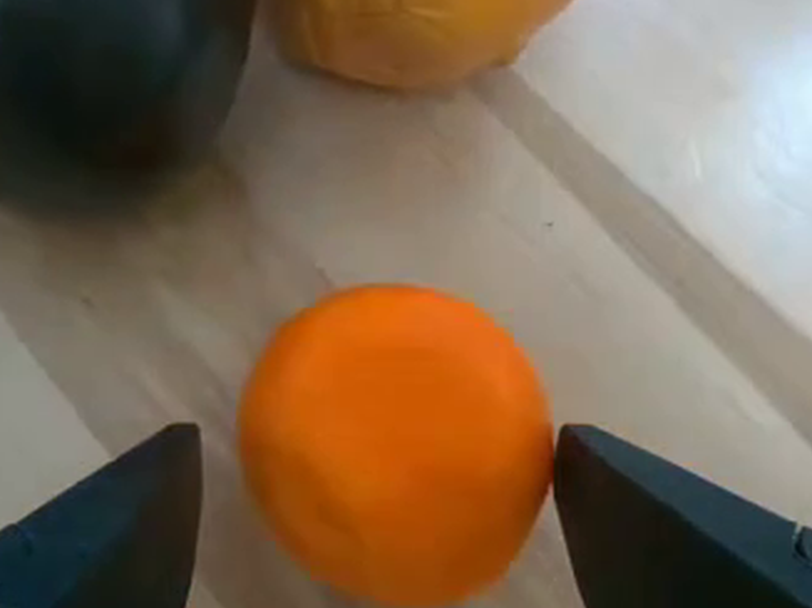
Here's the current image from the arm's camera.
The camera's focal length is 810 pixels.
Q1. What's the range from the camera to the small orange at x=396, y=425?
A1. Approximately 10 centimetres.

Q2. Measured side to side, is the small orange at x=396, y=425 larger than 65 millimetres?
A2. No.

